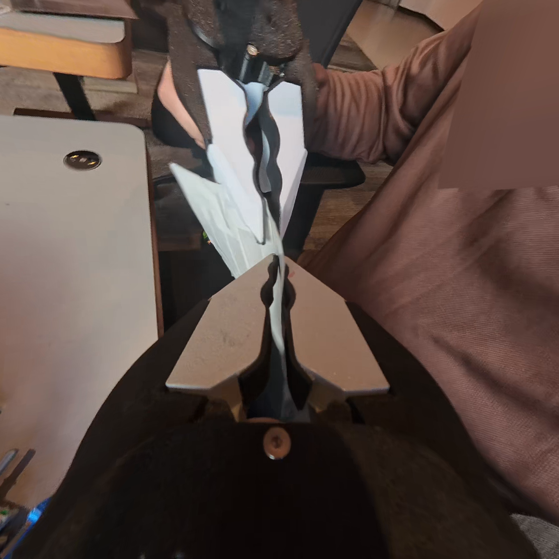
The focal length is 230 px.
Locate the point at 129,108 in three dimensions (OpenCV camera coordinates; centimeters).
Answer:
(-85.7, -98.2, 134.4)

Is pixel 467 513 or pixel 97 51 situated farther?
pixel 97 51

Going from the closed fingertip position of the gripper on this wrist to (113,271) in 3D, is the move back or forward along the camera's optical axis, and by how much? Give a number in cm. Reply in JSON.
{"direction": "forward", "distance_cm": 6.2}

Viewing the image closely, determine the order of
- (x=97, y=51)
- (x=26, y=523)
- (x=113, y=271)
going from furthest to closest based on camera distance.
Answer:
(x=97, y=51)
(x=113, y=271)
(x=26, y=523)

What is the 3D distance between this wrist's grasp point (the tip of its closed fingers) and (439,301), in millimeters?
127

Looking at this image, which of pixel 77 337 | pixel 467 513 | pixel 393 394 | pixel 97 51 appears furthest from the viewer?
pixel 97 51

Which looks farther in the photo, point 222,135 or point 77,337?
point 77,337

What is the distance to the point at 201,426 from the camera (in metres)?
0.053

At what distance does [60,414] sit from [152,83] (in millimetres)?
2039

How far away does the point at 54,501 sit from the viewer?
45 mm

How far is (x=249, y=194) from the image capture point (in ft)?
0.472

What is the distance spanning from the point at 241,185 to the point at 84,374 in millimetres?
178

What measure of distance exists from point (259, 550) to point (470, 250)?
20.2cm

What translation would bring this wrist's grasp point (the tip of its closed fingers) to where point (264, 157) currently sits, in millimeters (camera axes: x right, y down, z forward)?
(-11, -77, 24)

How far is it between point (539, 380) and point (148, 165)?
1.324 ft

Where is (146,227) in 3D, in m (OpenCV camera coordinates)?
(-0.139, -0.054, 0.244)

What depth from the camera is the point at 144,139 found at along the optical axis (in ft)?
1.002

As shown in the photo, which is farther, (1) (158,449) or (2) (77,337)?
(2) (77,337)

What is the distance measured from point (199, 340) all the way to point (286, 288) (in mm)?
45

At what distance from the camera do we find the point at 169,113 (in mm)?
680

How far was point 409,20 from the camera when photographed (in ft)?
12.948

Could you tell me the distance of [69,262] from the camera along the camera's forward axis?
0.209 meters

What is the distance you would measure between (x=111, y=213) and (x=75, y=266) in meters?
0.066

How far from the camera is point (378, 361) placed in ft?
0.235

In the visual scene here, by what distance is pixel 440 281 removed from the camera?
178 mm

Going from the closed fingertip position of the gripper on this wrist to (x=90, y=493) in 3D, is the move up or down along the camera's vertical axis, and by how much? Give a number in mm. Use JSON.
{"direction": "down", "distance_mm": 55}

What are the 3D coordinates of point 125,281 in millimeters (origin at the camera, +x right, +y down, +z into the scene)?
(-139, 1, 212)
